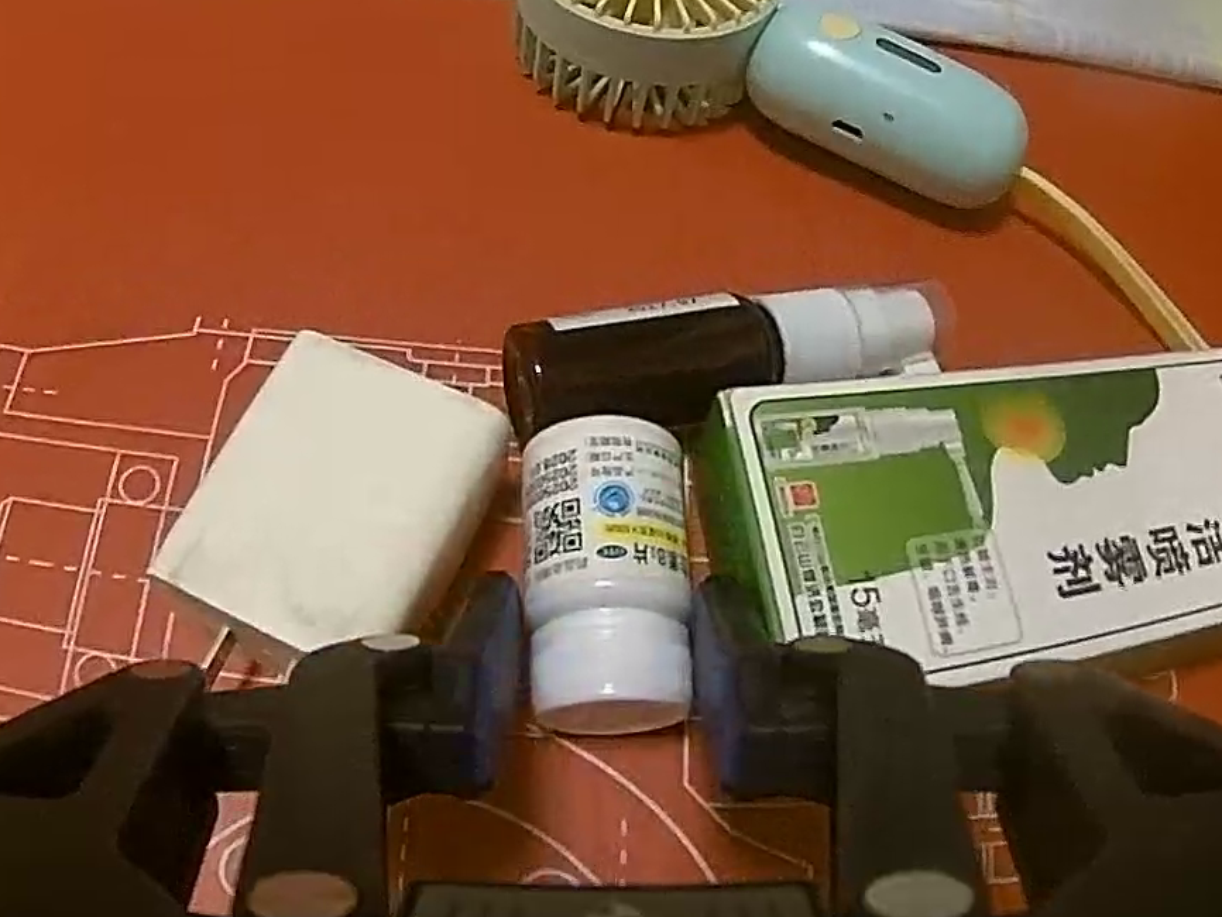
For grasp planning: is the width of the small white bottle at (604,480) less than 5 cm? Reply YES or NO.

YES

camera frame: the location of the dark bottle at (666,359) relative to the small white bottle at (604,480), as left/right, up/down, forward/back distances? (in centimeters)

Right by 1.1 cm, up by 1.8 cm and forward by 2.1 cm

